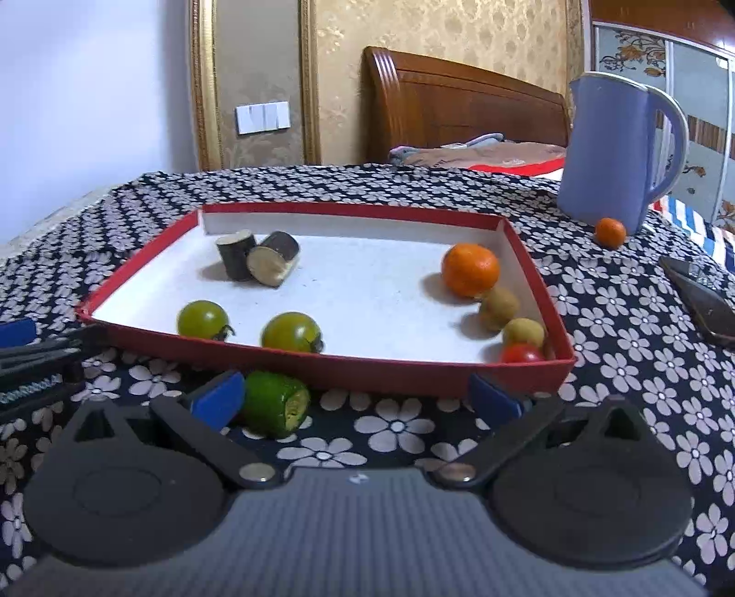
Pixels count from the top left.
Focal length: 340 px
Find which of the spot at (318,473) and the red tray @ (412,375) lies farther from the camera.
The red tray @ (412,375)
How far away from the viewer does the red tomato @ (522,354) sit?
17.2 cm
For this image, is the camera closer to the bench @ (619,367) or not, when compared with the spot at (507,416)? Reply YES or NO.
NO
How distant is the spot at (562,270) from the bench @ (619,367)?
12.3 cm
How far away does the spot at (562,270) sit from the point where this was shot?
28.0 cm
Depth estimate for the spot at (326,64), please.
102.6 cm
